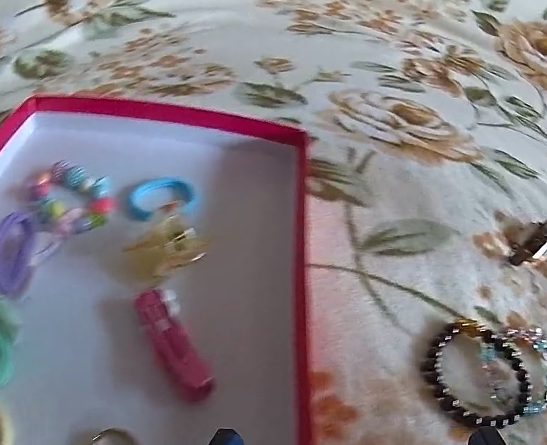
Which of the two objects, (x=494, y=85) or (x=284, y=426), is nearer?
(x=284, y=426)

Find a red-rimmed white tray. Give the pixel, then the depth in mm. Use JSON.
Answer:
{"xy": [298, 338], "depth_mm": 187}

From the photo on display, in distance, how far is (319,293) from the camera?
22.7 cm

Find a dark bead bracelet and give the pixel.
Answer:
(474,376)

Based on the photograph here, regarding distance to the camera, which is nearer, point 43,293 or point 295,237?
point 43,293

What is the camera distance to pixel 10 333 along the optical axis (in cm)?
16.3

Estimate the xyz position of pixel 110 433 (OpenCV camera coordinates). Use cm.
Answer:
(-7.3, 8.2, 15.2)

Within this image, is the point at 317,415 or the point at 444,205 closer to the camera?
the point at 317,415

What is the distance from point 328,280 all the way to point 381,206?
85mm

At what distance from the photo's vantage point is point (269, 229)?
249 mm

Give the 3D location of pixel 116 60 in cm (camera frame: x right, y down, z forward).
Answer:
(-16.6, -17.4, 39.3)

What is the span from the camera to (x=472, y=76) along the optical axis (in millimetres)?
514

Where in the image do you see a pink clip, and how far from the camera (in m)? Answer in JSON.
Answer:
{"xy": [173, 348], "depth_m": 0.177}

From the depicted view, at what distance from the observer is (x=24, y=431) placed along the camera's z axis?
0.144 m

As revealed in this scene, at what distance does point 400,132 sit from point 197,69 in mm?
201

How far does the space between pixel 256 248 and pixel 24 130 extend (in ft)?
0.670

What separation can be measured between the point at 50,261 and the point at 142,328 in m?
0.070

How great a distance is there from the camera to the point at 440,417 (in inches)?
6.85

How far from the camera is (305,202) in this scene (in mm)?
234

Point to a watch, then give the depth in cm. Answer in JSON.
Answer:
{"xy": [535, 240], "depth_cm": 24.9}

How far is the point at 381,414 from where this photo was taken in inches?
6.85
